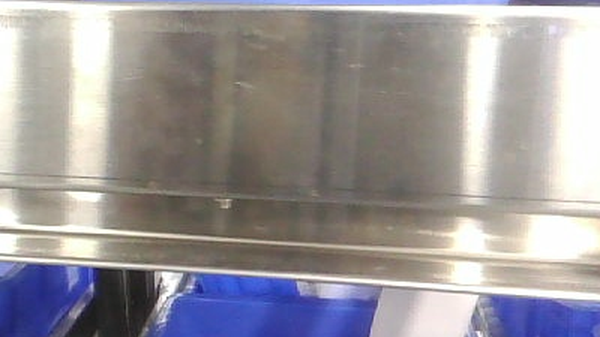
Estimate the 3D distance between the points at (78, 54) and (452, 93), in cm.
12.9
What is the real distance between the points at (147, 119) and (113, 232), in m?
0.067
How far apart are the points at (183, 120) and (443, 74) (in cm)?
9.0
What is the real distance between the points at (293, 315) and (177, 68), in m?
0.656
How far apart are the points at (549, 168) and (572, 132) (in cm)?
1.4
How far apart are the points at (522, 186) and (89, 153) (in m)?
0.152
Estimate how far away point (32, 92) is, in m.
0.267
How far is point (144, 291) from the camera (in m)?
1.289
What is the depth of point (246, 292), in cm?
92.0
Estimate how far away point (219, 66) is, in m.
0.255
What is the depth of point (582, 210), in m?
0.249
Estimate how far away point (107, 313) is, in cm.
128.8
